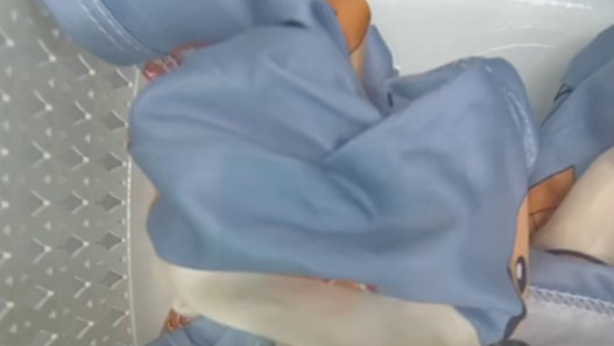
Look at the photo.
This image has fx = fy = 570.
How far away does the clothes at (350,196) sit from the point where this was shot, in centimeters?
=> Around 10.8 centimeters.
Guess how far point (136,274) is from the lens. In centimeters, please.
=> I'd say 17.9 centimeters.
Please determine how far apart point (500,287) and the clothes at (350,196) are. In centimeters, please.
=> Roughly 3.8 centimeters.
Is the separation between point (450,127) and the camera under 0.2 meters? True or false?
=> true
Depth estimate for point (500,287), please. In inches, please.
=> Roughly 4.5 inches.
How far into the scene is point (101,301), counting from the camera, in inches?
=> Depth: 6.6 inches.
